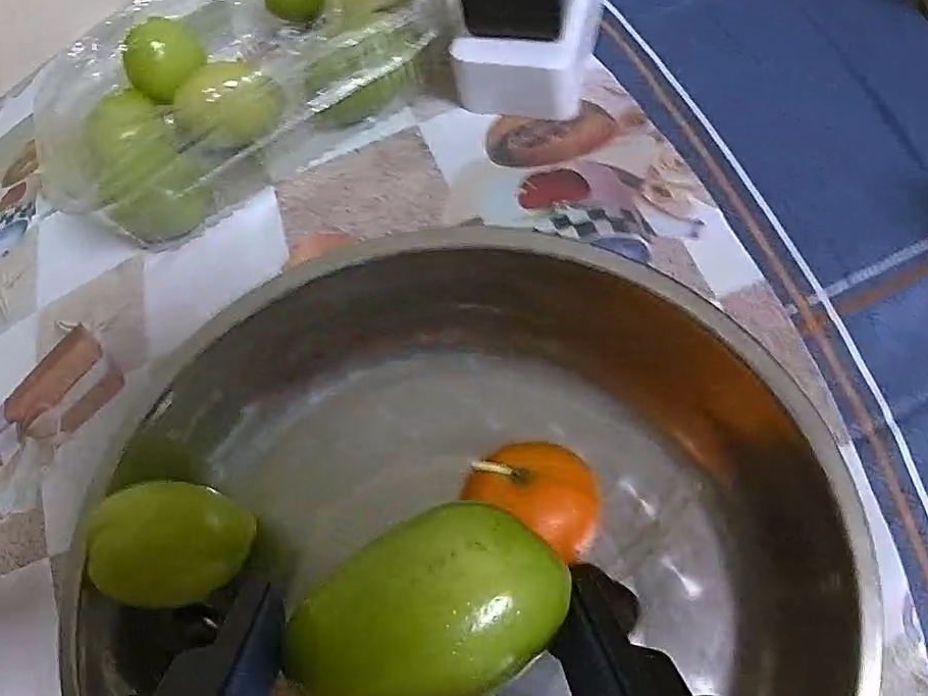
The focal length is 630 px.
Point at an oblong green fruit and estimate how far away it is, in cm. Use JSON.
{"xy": [455, 596], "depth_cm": 9.9}
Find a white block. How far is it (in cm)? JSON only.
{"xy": [506, 76], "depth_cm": 20.7}
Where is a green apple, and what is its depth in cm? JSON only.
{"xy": [165, 52], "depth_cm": 24.2}
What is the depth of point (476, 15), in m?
0.193
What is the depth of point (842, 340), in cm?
16.9
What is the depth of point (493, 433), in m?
0.188
